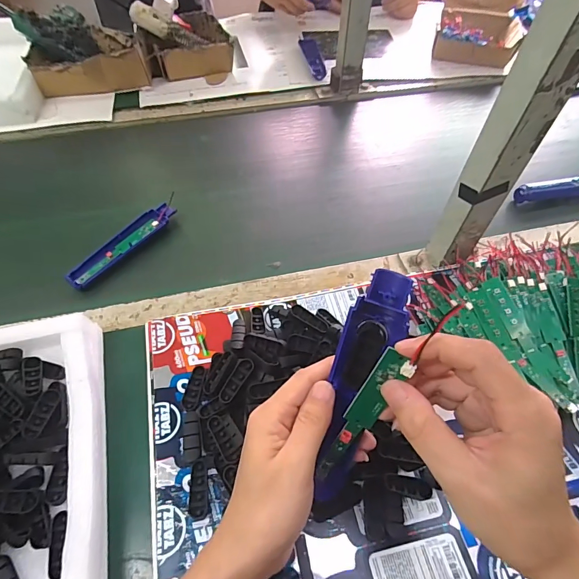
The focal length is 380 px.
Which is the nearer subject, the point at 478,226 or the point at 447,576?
the point at 447,576

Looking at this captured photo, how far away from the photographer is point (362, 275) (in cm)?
51.2

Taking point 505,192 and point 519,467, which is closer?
point 519,467

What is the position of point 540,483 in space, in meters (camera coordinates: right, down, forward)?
(0.123, 0.095, 0.186)

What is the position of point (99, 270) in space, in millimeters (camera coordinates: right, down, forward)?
(-254, -26, 507)

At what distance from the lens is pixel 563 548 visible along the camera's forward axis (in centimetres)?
18.7

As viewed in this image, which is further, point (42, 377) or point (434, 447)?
point (42, 377)

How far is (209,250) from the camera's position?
0.562 metres

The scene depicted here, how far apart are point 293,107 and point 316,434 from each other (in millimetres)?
700

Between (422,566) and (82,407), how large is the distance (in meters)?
0.332

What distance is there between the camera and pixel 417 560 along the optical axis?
1.057ft

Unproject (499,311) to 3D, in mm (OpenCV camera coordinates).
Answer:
(229, 24, 413)

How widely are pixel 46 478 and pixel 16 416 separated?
67 millimetres

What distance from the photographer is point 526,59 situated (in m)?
0.321

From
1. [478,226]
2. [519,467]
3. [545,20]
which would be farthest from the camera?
[478,226]

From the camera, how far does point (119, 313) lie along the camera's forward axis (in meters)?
0.474

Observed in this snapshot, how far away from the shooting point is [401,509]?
1.111 feet

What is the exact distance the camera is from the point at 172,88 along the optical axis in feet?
2.550

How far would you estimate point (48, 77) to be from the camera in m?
0.713

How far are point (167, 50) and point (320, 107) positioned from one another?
325 millimetres

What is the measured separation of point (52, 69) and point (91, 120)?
11.0cm

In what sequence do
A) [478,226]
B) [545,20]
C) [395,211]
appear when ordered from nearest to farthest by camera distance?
[545,20], [478,226], [395,211]

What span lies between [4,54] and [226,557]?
3.635ft
